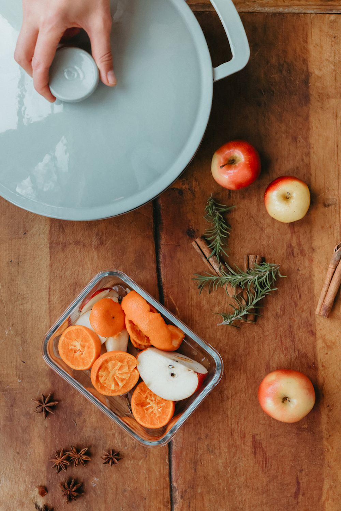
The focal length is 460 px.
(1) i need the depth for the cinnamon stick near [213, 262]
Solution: 606 mm from the camera.
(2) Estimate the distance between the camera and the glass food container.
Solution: Close to 603 mm.
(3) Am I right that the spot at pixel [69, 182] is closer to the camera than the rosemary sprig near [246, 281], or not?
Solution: yes
